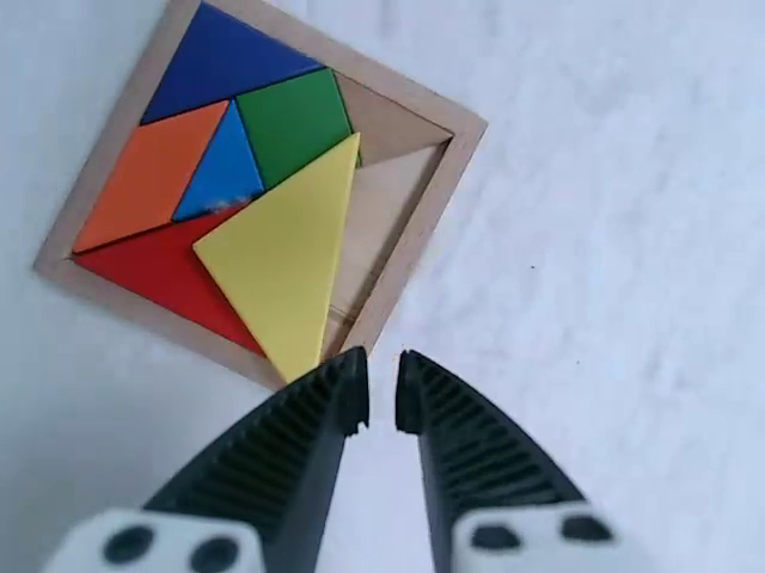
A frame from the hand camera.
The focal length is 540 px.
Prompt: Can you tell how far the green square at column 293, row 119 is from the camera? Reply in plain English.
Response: Depth: 7.5 in.

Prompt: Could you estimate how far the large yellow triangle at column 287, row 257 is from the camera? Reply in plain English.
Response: Close to 7.6 in.

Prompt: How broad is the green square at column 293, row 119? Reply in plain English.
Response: 1.4 in or so.

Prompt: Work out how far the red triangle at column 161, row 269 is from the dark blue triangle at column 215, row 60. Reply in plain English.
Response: Approximately 3.0 in.

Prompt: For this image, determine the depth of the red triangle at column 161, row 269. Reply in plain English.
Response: Roughly 7.5 in.

